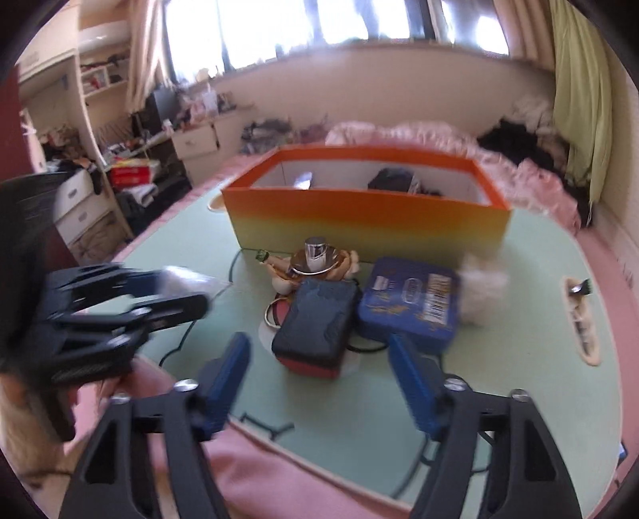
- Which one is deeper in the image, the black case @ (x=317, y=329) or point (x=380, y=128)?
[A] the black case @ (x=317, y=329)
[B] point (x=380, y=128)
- [B]
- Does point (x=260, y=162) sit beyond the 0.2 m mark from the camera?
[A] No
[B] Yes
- [B]
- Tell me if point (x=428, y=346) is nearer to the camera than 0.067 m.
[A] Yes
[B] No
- [B]
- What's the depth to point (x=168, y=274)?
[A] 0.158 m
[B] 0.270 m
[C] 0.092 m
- [A]
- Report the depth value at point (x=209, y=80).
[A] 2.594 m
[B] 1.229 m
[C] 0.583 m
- [B]
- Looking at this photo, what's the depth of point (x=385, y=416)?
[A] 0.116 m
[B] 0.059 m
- [A]
